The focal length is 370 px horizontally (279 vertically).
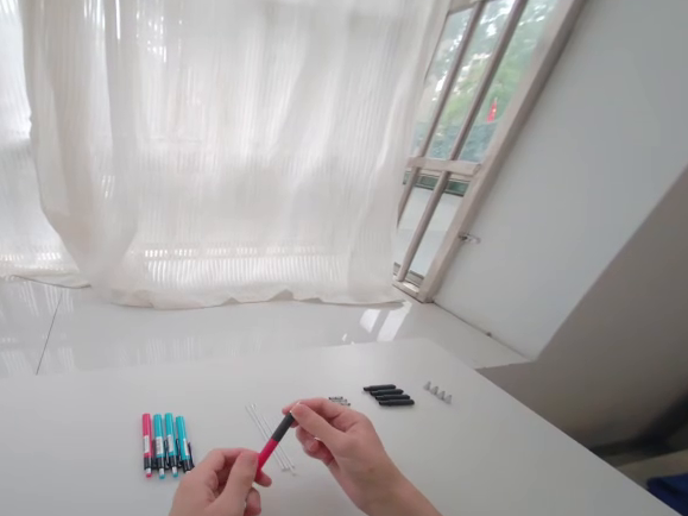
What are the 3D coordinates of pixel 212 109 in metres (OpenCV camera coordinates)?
(-0.288, -0.443, 0.797)

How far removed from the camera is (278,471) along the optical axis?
0.388m

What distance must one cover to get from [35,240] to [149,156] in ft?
1.379

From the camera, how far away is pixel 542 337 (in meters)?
0.870

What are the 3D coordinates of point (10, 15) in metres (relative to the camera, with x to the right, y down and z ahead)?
(-0.600, -0.605, 0.556)

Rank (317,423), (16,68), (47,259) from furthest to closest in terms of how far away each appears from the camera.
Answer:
(47,259), (16,68), (317,423)

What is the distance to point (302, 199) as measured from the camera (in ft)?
3.284

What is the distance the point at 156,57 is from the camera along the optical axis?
0.703 meters

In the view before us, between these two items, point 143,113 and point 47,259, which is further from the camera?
point 47,259

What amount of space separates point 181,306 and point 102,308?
390 millimetres

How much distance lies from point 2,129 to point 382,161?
35.99 inches

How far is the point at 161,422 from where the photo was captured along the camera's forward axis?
0.391 meters

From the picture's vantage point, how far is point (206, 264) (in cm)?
91.7

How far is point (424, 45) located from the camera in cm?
95.9

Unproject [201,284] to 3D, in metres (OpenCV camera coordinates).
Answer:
(-0.346, 0.088, 0.868)

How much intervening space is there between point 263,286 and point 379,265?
1.086 feet

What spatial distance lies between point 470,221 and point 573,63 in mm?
378

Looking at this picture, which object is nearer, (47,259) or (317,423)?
(317,423)

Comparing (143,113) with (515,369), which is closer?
(143,113)

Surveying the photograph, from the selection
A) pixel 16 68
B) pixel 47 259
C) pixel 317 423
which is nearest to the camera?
pixel 317 423

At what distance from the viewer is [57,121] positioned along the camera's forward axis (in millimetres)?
624

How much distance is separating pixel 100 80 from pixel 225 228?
0.510 metres

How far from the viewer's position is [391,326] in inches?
47.70
